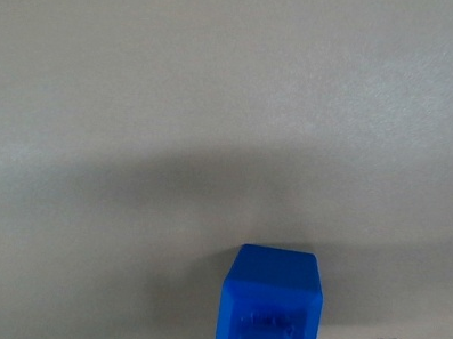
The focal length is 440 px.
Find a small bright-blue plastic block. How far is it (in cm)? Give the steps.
Pixel: (271, 304)
Opposite edges: (220, 307), (319, 321)
Size in pixels = sqrt((319 - 220)**2 + (321 - 307)**2) = 100 px
Physical size ~ 4.5 cm
Depth = focal length * physical size / size in pixels = 440 * 4.5 / 100 = 19.8 cm
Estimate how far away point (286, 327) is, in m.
0.199
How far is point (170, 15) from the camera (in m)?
0.250
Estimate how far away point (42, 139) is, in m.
0.259
